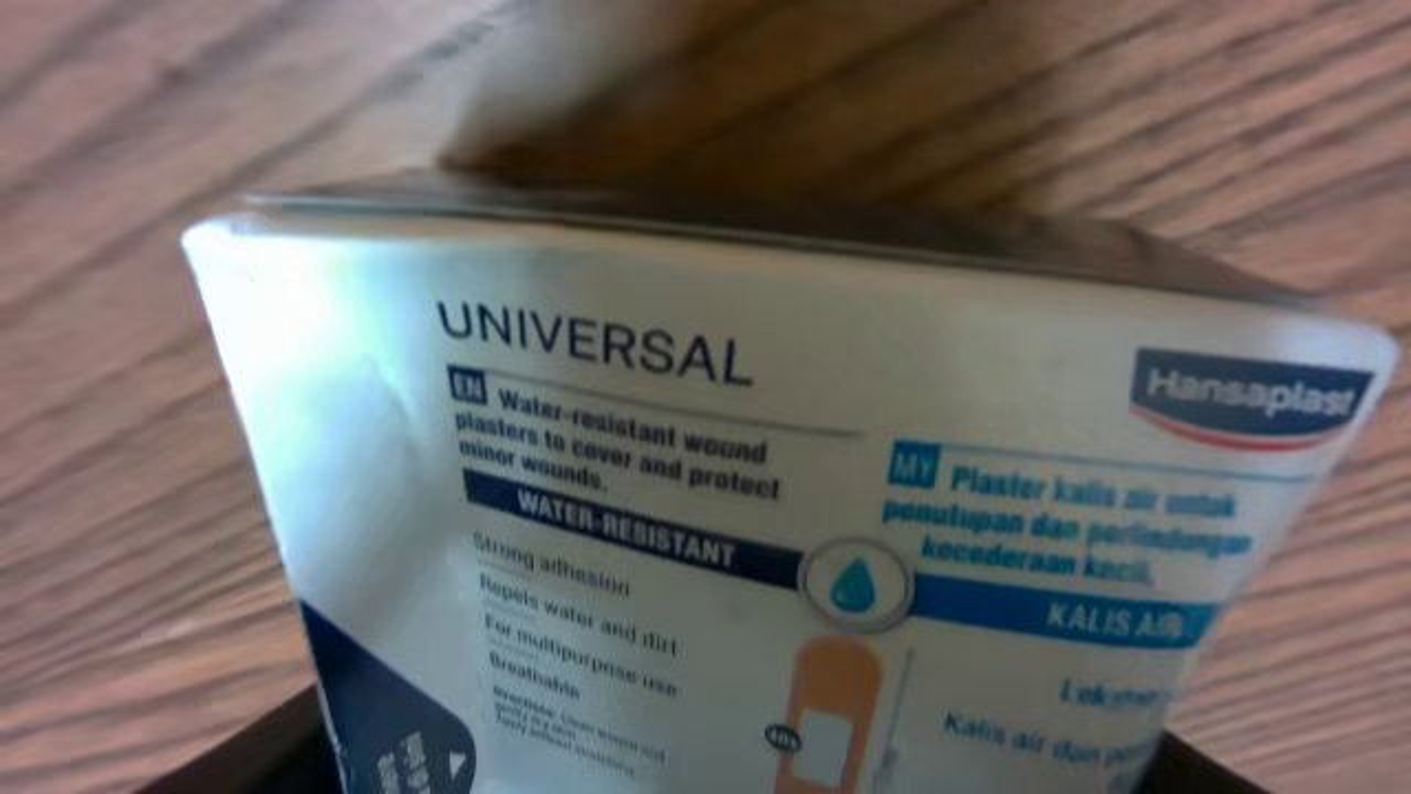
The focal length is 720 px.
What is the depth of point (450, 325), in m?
0.050
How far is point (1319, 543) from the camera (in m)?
0.108
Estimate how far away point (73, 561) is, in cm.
10.9
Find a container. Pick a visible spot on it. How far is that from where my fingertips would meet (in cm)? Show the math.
Where the fingertips would meet: at (697, 656), depth ≈ 9.5 cm
Container: at (781, 503), depth ≈ 5.0 cm
Ahead = object depth - fingertip depth = 5.0 - 9.5 = -4.5 cm
Right of the fingertips ≈ 0.6 cm
Down from the fingertips ≈ -2.7 cm
Distance = √(ahead² + right² + down²) = √((-4.5)² + 0.6² + (-2.7)²) = 5.3 cm
